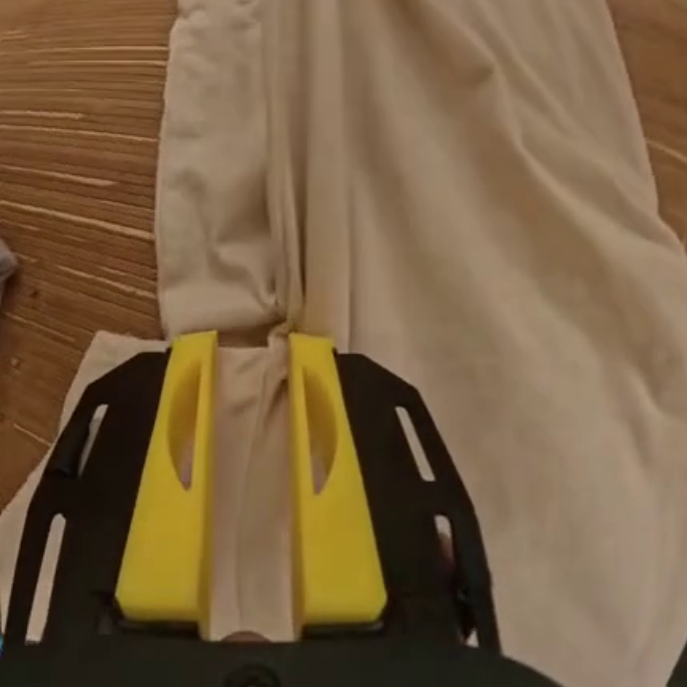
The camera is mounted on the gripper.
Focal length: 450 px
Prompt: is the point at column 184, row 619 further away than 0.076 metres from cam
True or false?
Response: false

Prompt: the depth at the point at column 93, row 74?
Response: 0.224 metres

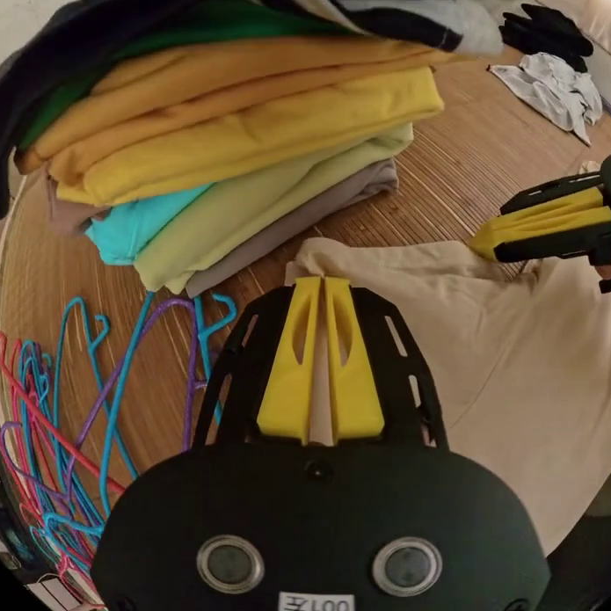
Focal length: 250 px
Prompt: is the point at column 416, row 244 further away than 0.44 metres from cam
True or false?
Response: false

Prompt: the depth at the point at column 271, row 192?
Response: 0.152 metres

